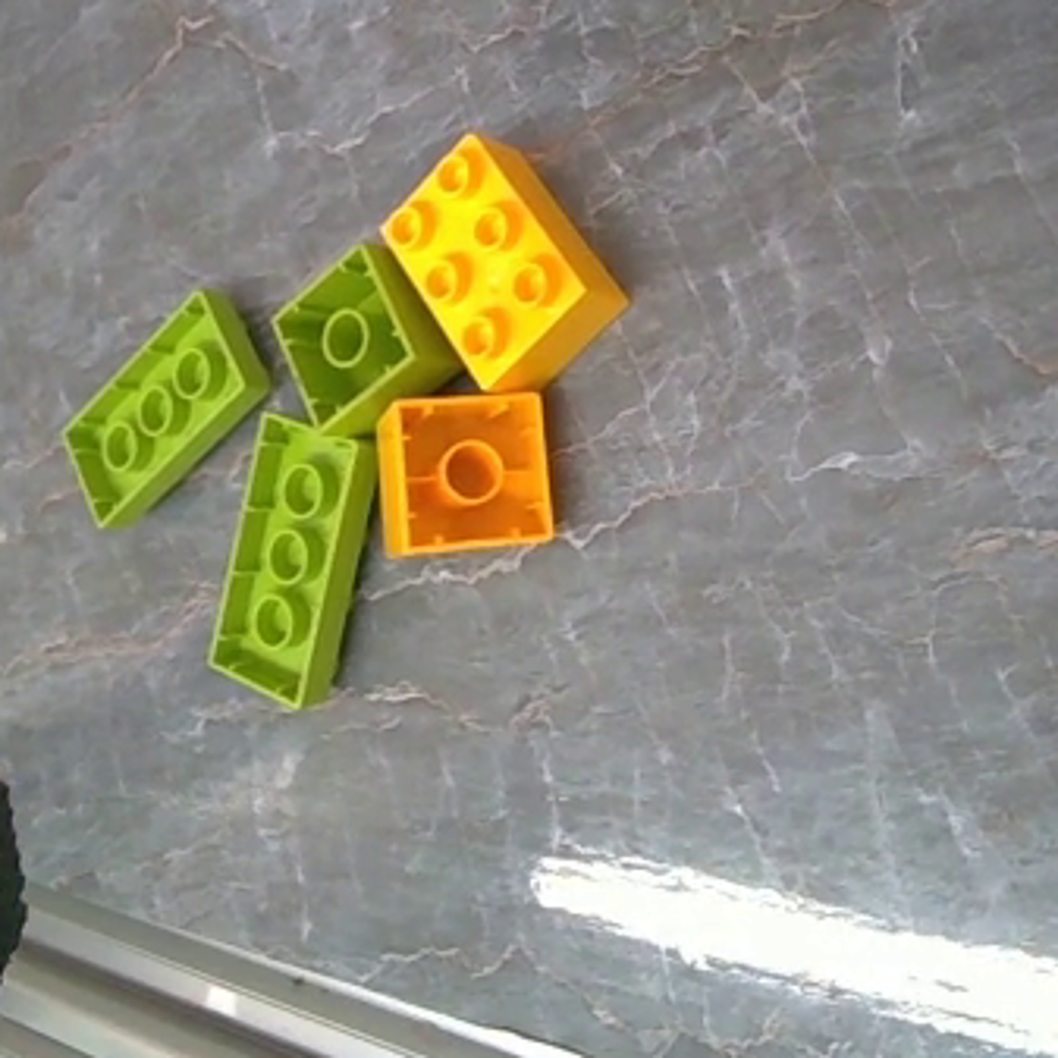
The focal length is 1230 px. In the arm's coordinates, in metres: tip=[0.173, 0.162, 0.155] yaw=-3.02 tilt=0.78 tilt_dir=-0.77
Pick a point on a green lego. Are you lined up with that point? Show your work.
Green lego: at (199, 378)
Going straight down, the gripper lands at: (1052, 645)
Error right in the image ≈ -0.209 m
Error up in the image ≈ 0.058 m
Image right, in the arm's axes = (cos(yaw), sin(yaw)) = (cos(-3.02), sin(-3.02)) = (-0.993, -0.121)
Image up, in the arm's axes = (-sin(yaw), cos(yaw)) = (0.121, -0.993)
Move = error right × image right + error up × image up = -0.209 × (-0.993, -0.121) + 0.058 × (0.121, -0.993) = (0.215, -0.032) m
Target = tip + move = (0.173, 0.162) + (0.215, -0.032) = (0.388, 0.130) m
Distance to move = √(0.215² + (-0.032)²) = 0.217 m
Lined up (within 0.02 m)? 0.217 ≥ 0.02, so no
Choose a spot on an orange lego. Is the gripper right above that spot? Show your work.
Orange lego: at (497, 262)
Going straight down, the gripper lands at: (1052, 645)
Error right in the image ≈ -0.105 m
Error up in the image ≈ 0.075 m
Image right, in the arm's axes = (cos(yaw), sin(yaw)) = (cos(-3.02), sin(-3.02)) = (-0.993, -0.121)
Image up, in the arm's axes = (-sin(yaw), cos(yaw)) = (0.121, -0.993)
Move = error right × image right + error up × image up = -0.105 × (-0.993, -0.121) + 0.075 × (0.121, -0.993) = (0.113, -0.062) m
Target = tip + move = (0.173, 0.162) + (0.113, -0.062) = (0.286, 0.100) m
Distance to move = √(0.113² + (-0.062)²) = 0.129 m
Lined up (within 0.02 m)? 0.129 ≥ 0.02, so no
